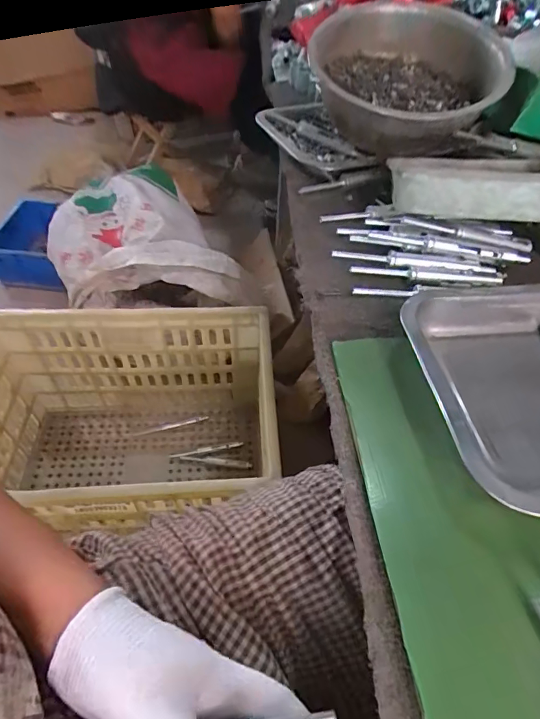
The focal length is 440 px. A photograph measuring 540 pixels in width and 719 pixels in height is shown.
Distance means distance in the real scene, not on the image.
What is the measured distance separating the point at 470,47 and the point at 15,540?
661 mm

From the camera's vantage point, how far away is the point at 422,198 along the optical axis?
1.375ft

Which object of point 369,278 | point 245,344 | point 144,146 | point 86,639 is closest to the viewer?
point 86,639

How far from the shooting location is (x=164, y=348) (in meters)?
0.843

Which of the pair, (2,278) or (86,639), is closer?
(86,639)

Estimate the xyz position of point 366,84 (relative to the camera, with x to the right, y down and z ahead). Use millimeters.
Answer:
(107, -306, 485)

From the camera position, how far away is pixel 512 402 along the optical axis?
33.4 cm

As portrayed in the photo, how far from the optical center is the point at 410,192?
0.424 metres

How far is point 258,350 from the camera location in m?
0.858

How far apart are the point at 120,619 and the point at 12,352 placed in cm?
74.2

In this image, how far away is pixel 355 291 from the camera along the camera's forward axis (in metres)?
0.401

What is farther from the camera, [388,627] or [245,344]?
[245,344]

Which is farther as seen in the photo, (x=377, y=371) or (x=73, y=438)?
(x=73, y=438)

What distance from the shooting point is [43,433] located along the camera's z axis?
0.956 metres

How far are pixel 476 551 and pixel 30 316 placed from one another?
2.530 feet

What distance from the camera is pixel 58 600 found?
254 millimetres

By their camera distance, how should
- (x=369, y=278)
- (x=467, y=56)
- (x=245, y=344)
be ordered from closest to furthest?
(x=369, y=278) → (x=467, y=56) → (x=245, y=344)

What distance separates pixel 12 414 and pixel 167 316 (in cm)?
35.7

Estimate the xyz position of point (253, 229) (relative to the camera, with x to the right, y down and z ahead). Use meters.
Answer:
(-0.048, -0.387, 1.305)

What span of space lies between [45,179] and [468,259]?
1904 mm

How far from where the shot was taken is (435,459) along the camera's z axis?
0.293 m

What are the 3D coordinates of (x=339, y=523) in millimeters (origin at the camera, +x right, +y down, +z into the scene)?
(61, 143, 384)

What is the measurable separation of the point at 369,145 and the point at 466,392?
307 mm
